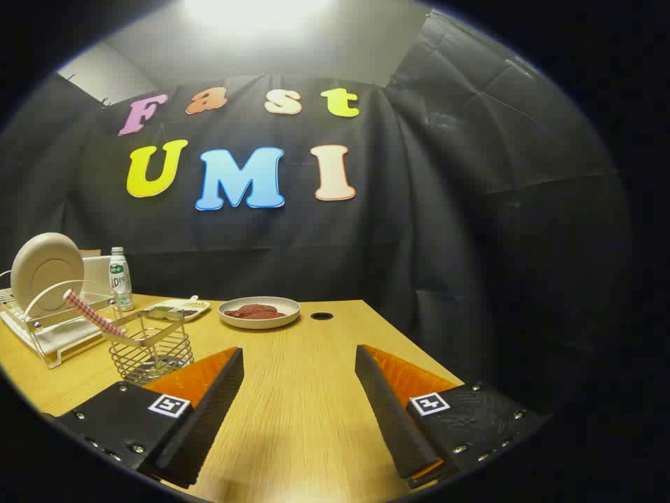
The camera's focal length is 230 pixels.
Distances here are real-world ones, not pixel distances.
Query: Can you estimate how far the spot at (287, 91) is from the spot at (413, 286)? A rough figure will do. Say it as you would aloud.
Result: sixty-four centimetres
Query: Estimate depth: the spot at (287, 91). A rough figure will do. Say it as you would aloud.
Result: forty-six centimetres
Query: How far apart, point to point, are the spot at (332, 132) and the spot at (167, 237)? A rough figure will do. Say it as you would aloud.
Result: forty-six centimetres
Query: How much distance lies between the spot at (365, 235) and the spot at (438, 141), point to point? A rough figure will do. Say it as you would aloud.
Result: thirty-six centimetres
Query: Tell me the distance from the viewpoint to the spot at (413, 286). A rough figure will do. Say it as you would aloud.
Result: forty-nine centimetres
Query: Is the spot at (438, 141) more in the foreground than the spot at (167, 237)?
Result: no
Query: Depth to the spot at (413, 123), please. A rough figure will do. Say it as you would aloud.
Result: fifty-one centimetres
